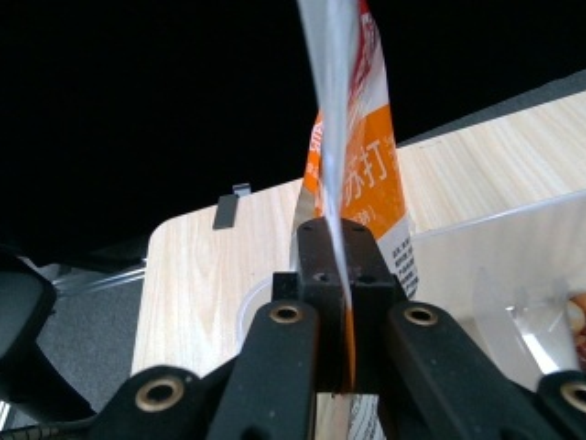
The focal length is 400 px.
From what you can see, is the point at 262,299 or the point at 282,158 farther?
the point at 282,158

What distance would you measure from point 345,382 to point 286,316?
0.02m

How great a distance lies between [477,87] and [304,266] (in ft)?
3.50

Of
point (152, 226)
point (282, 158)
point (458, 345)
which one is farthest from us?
point (152, 226)

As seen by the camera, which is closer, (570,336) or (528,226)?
(528,226)

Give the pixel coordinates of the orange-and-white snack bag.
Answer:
[356, 165]

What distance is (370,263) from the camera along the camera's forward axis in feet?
0.28

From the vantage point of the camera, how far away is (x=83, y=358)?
1.15 meters

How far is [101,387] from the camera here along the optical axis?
107.2 cm

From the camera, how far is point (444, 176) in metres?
0.36

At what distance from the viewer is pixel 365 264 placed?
0.279 ft

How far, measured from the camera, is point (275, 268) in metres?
0.35

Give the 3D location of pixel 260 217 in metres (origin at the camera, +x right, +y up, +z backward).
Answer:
(-0.032, 0.003, -0.394)

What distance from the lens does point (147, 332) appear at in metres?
0.34

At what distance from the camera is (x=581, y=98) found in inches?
14.98

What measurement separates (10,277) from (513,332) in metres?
0.40

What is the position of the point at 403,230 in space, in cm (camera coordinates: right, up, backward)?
(4.5, -0.4, -16.3)

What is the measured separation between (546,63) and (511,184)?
0.84 metres
